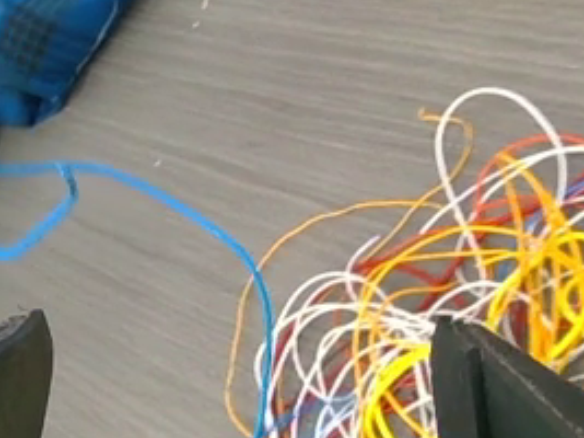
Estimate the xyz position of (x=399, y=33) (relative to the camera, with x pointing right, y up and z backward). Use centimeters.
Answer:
(6.0, 10.4, -48.6)

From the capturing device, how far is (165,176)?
1.813 ft

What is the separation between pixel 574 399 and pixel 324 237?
363 mm

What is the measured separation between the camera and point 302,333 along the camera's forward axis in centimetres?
45.4

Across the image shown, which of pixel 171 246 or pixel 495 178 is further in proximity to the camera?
pixel 171 246

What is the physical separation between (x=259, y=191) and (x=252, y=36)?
4.36 inches

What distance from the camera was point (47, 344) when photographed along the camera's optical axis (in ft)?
0.48

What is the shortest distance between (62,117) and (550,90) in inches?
14.31

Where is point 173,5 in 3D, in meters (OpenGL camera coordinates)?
(-0.084, 0.150, -0.604)

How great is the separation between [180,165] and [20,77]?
14.6 centimetres

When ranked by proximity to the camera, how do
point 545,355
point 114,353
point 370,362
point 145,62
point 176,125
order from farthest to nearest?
point 145,62 > point 176,125 > point 114,353 > point 370,362 > point 545,355

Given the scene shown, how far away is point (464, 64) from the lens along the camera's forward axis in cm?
45.5

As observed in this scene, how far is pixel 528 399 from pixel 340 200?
367 mm

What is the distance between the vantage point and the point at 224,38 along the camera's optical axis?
564 mm

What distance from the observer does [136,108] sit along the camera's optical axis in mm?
590

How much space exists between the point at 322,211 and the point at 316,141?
0.145 ft

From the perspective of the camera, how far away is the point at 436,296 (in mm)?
417

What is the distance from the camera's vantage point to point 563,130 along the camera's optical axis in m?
0.41

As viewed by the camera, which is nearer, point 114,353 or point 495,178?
point 495,178

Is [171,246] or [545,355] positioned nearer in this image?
[545,355]

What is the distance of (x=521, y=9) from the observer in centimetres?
44.8

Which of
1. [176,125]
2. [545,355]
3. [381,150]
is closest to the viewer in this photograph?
[545,355]

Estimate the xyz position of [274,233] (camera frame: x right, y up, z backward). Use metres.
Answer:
(-0.010, -0.008, -0.488)
